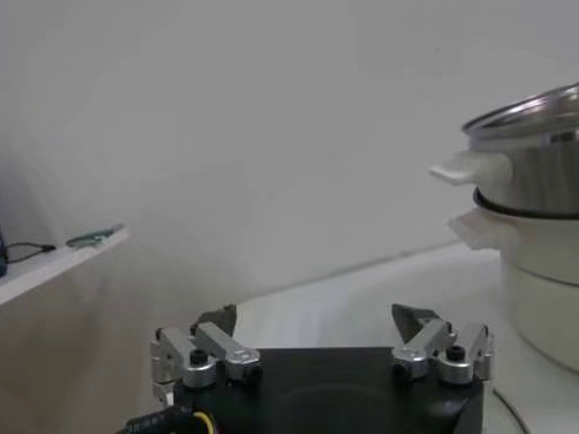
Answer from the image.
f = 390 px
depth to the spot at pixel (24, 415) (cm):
91.0
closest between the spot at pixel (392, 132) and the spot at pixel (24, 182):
spot at pixel (392, 132)
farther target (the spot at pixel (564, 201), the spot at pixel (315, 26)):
spot at pixel (315, 26)
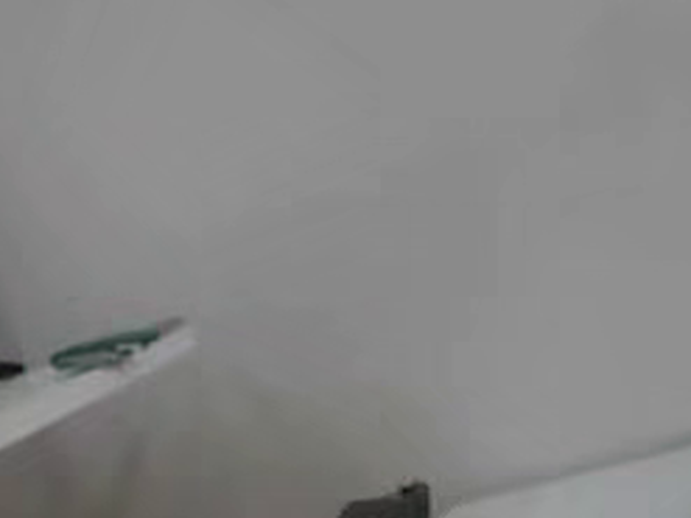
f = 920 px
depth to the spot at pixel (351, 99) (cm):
73.0
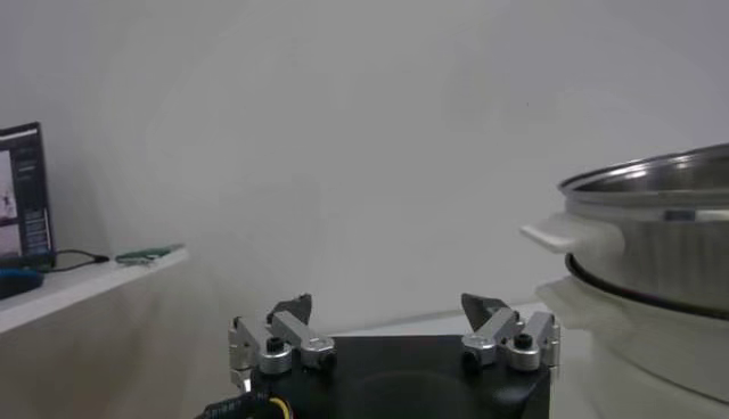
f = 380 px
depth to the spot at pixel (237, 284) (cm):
69.5
